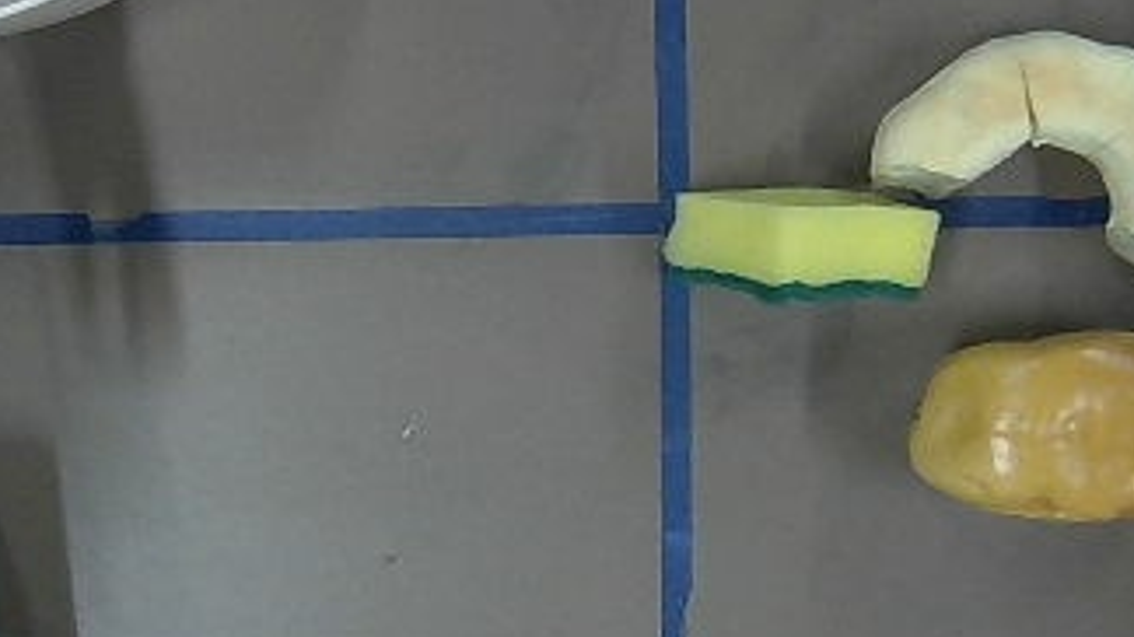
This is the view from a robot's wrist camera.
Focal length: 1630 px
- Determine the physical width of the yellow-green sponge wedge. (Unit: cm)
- Side to side, the width of the yellow-green sponge wedge is about 3.3 cm.
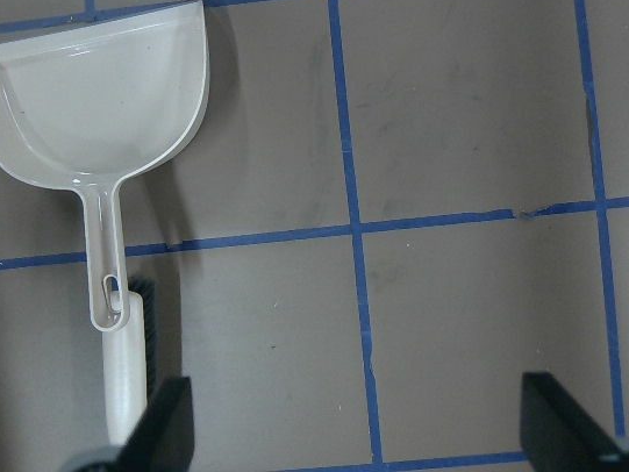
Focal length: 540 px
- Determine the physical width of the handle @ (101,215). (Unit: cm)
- Side to side, the width of the handle @ (101,215) is about 3.2 cm.
